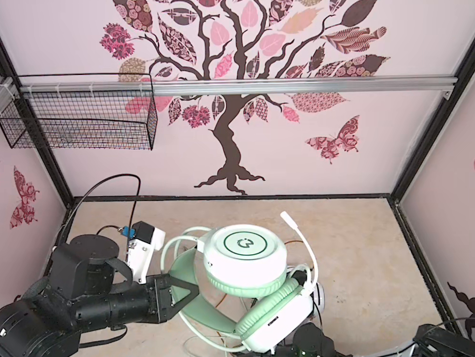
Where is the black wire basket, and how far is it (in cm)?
(129, 122), 82.5 cm
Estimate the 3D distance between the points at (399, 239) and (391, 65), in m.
0.525
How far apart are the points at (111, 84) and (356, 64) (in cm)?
65.7
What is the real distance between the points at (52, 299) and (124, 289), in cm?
9.3
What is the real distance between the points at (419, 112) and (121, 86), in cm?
87.8
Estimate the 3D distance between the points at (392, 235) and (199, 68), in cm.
78.9
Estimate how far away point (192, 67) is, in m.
0.923
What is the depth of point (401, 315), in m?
0.955
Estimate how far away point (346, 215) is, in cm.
118.7
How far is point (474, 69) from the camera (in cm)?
89.5
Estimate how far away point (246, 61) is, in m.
0.910
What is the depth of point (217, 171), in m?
1.203
